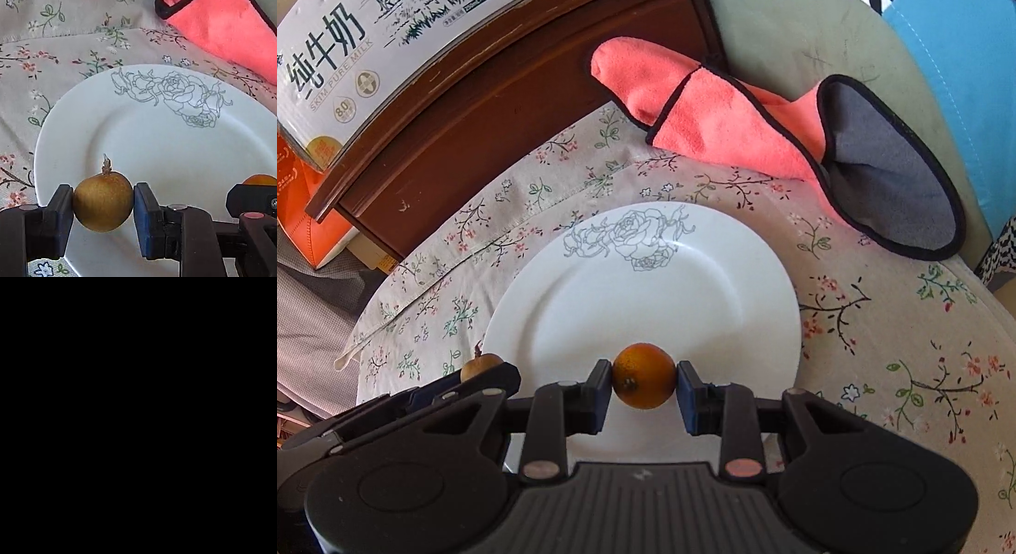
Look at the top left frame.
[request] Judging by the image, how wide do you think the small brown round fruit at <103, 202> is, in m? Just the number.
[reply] 0.025
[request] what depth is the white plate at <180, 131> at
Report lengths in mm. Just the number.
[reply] 248
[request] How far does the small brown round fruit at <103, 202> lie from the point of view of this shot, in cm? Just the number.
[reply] 13.8
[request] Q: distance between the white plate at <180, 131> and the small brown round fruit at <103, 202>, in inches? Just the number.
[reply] 4.9
